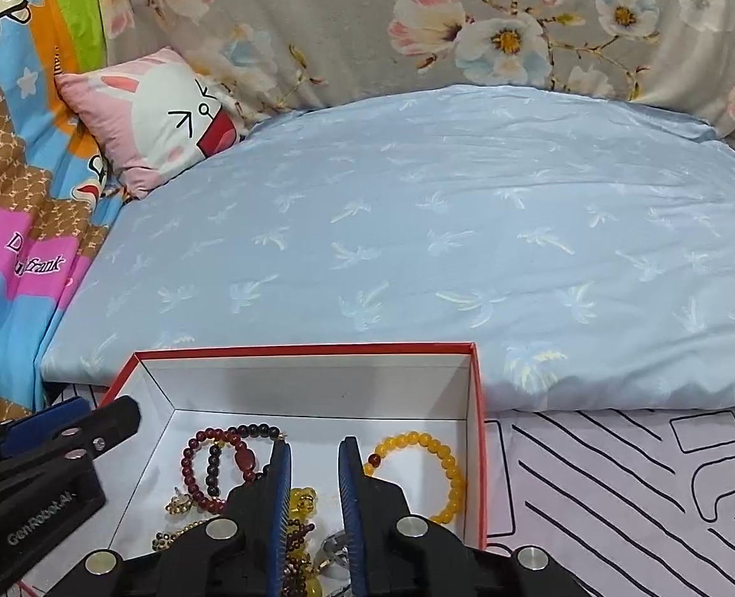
**I want to know how far pixel (148, 92) is from the camera. (in meters) Round it.**
0.67 metres

**Let me know the depth of pixel (506, 362). (in meters) Round it.**
0.23 metres

**How far off is pixel (351, 18) from whoever took this picture in meters? Round it.**
0.74 metres

**Tell me how far into the scene pixel (421, 299) sits, measured from the camera. (in meters) Round it.**
0.29 metres

**Given pixel (134, 171) and pixel (558, 309), return the one closer to the camera.**
pixel (558, 309)

**Camera-to-pixel (574, 316) range in meters? Round it.**
0.25 metres

